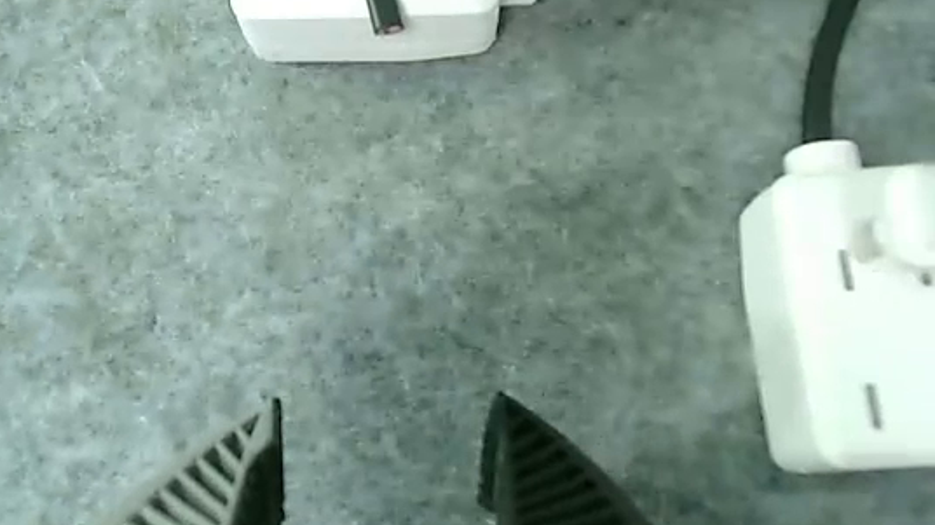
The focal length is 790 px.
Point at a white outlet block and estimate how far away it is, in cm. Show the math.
Position in the image: (839, 236)
Edges: (838, 142), (838, 470)
Apparent size = 470 - 142 = 328 px
Real size ~ 5.8 cm
Depth = focal length * real size / apparent size = 790 * 5.8 / 328 = 14.0 cm
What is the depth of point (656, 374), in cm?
15.0
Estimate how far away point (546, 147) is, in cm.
15.9
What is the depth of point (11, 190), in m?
0.171
